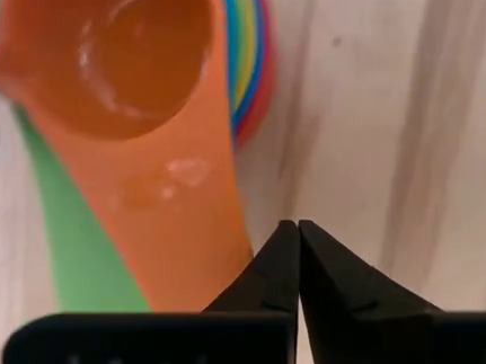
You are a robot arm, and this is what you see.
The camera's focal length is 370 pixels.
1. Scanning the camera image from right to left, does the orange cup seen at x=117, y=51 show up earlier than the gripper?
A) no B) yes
A
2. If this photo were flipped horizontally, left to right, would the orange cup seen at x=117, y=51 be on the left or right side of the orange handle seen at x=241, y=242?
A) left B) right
B
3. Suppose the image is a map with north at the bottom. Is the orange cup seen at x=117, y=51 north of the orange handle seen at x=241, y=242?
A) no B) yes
A
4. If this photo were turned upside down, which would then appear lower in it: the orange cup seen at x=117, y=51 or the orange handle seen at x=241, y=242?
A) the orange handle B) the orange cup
B
